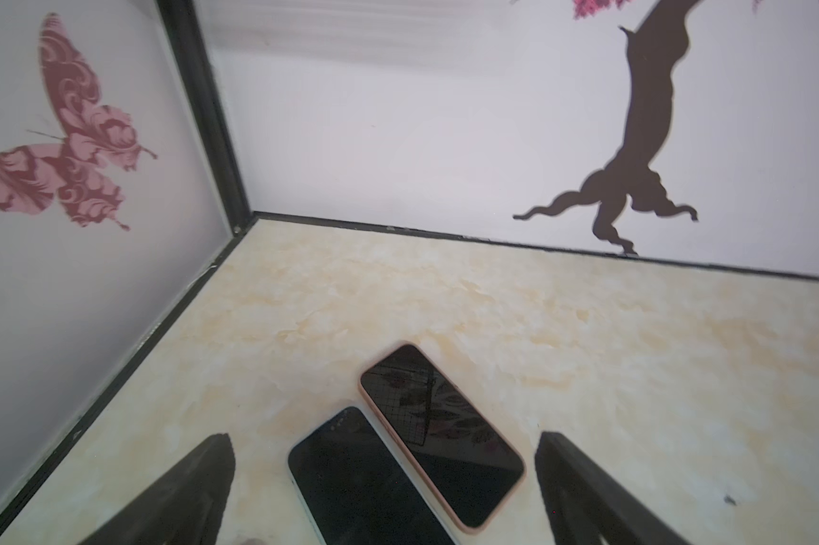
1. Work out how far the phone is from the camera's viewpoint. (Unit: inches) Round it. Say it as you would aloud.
Eleven inches
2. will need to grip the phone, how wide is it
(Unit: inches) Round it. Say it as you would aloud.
Three inches
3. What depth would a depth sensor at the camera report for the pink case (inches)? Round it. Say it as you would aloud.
Nine inches
